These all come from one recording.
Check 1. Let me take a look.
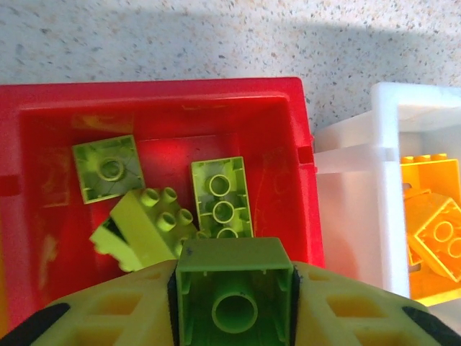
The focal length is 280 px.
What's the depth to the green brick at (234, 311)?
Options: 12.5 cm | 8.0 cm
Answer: 8.0 cm
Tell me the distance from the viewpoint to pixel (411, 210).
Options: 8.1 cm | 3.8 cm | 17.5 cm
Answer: 17.5 cm
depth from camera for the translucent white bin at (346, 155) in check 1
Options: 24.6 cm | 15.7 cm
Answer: 15.7 cm
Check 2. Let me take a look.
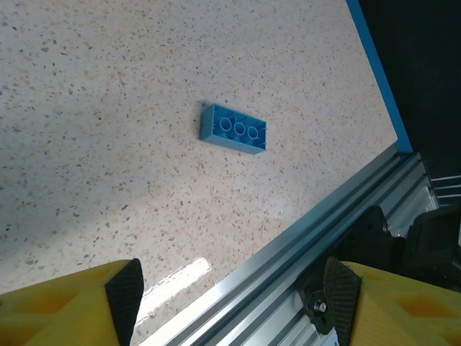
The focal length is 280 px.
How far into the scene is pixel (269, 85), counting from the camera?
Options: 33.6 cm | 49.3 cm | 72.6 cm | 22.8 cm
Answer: 33.6 cm
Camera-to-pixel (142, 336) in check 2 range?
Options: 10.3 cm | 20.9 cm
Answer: 20.9 cm
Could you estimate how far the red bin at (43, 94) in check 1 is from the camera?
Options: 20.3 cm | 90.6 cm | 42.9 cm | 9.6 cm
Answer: 9.6 cm
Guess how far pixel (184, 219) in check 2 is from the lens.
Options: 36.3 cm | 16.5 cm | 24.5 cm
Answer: 24.5 cm
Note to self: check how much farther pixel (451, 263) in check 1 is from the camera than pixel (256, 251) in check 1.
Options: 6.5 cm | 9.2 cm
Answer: 9.2 cm
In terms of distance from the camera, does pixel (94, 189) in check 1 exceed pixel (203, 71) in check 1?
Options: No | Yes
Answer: No
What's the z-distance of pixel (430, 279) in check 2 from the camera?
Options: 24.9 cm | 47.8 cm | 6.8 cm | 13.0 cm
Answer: 24.9 cm
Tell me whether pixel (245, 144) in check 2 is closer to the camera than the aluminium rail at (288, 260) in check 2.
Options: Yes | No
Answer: Yes
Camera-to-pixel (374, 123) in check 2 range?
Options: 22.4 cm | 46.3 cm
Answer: 46.3 cm
